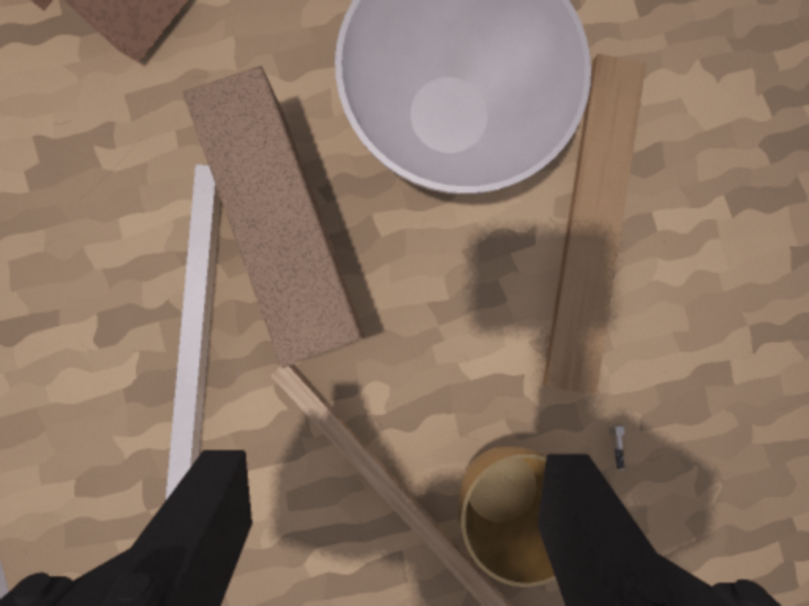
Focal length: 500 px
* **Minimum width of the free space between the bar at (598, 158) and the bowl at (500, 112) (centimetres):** 3.1 cm
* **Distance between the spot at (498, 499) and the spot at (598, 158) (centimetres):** 16.3 cm
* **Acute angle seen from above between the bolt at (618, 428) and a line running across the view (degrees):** 85°
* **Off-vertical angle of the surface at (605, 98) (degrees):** 90°
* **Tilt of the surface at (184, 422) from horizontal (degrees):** 0°
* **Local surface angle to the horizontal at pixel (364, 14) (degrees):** 74°
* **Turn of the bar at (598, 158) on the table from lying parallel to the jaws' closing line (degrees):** 81°
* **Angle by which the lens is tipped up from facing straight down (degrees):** 4°
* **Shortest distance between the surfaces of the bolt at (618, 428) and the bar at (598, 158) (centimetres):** 1.6 cm
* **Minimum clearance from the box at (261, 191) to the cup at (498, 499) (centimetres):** 6.7 cm
